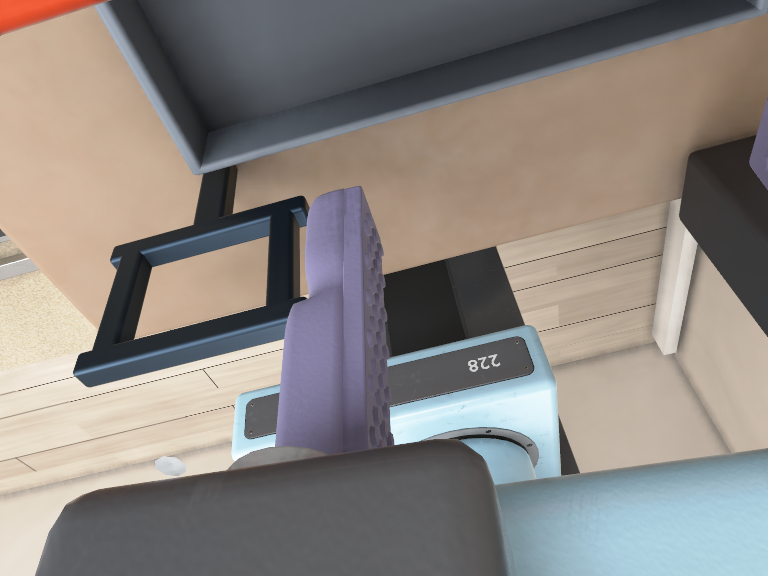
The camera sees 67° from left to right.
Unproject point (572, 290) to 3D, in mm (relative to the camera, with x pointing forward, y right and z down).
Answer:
(1755, 570, 8)

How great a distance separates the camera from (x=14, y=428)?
6.367 ft

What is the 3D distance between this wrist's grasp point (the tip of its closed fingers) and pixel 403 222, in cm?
35.0

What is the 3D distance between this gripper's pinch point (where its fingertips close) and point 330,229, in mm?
16

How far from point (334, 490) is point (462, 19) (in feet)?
1.159

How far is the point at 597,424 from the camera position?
184.3cm

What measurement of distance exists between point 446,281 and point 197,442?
1451 millimetres

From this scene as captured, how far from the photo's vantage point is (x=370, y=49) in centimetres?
34.9

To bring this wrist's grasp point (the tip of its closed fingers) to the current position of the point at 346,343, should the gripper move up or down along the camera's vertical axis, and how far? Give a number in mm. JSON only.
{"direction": "down", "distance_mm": 24}

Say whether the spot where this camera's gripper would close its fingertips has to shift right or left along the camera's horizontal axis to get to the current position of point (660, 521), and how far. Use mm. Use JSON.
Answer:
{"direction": "right", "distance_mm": 26}

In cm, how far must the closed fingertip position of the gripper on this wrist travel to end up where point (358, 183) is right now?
32.3

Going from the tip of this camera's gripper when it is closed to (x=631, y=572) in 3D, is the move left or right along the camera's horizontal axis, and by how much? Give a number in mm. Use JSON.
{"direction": "right", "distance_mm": 22}

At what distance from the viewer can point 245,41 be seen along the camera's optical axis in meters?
0.337

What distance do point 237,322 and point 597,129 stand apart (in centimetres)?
29.7

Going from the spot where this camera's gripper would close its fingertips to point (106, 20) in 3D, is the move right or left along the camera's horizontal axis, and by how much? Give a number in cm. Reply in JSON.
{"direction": "left", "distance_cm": 13.4}

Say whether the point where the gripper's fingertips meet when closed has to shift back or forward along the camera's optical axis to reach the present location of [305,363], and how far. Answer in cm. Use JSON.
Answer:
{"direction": "back", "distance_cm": 3.1}

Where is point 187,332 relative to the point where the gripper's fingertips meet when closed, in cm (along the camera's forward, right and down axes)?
(17.4, -9.7, 3.8)

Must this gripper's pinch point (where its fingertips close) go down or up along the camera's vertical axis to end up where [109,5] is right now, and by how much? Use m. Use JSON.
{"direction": "up", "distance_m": 0.121}

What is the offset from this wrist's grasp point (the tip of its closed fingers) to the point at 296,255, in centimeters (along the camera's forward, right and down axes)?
(20.4, -4.7, -0.3)

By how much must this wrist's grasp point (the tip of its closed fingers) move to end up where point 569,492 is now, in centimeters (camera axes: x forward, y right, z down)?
(-6.3, 1.9, 3.4)
